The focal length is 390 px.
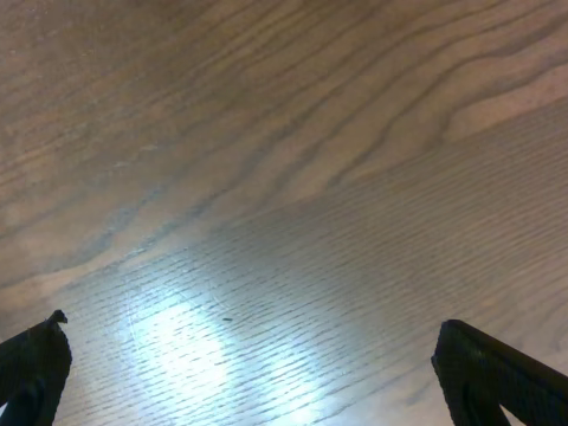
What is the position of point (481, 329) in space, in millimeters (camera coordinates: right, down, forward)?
(140, 83, 287)

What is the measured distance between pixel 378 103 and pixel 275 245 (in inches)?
4.27

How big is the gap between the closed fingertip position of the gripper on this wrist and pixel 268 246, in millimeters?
156

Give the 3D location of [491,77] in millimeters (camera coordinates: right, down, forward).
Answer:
(126, -83, 244)

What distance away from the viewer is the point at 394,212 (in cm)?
25.7

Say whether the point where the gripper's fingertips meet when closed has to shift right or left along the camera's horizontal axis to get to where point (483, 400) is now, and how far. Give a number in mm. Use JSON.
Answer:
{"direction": "right", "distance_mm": 49}

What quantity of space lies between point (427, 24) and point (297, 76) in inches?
3.22

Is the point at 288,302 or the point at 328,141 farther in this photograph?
the point at 288,302

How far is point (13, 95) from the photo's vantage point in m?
0.21

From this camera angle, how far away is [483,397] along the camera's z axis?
80 millimetres

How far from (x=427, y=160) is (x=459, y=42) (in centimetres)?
7.1

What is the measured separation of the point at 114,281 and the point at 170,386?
0.09 meters

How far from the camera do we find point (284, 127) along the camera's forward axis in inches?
9.20

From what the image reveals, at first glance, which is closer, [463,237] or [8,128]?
[8,128]

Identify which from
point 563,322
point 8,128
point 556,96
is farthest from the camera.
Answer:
point 563,322

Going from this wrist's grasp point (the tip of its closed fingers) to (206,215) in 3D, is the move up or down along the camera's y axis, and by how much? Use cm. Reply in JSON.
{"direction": "up", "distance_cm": 3.3}

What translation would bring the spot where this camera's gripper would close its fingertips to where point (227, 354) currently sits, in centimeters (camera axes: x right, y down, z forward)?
(-3.0, 6.4, 17.1)

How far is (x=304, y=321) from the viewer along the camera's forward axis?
267 millimetres

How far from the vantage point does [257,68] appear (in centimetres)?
22.4

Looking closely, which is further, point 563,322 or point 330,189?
point 563,322

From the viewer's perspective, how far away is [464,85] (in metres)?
0.24

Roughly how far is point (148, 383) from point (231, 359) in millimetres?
61

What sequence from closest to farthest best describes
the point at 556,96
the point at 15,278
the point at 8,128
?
the point at 8,128 → the point at 15,278 → the point at 556,96

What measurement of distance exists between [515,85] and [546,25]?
0.04 m

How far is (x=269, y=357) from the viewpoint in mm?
270

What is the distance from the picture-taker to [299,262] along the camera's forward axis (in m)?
0.26

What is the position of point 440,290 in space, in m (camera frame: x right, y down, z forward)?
(0.107, 0.053, 0.275)
